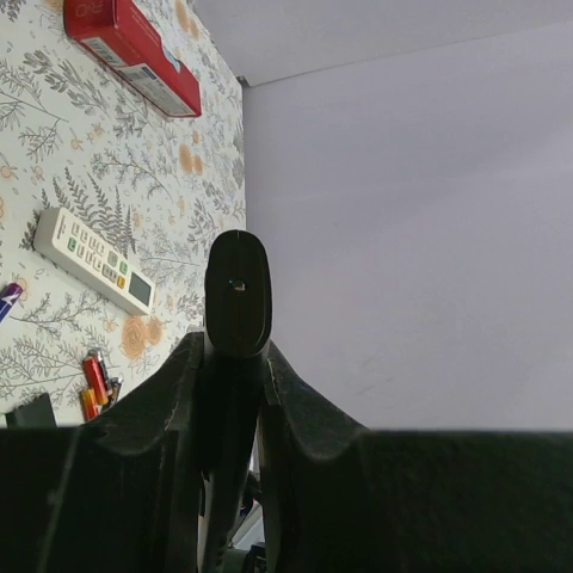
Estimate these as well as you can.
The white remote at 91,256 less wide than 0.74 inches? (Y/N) N
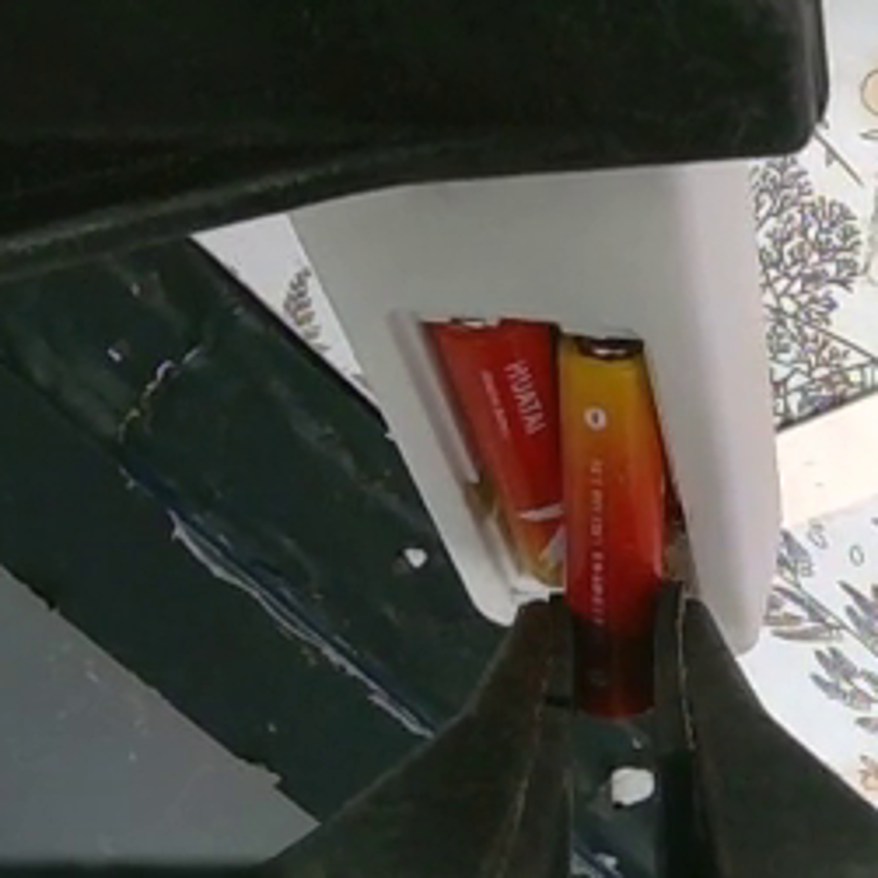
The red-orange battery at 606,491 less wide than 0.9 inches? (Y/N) Y
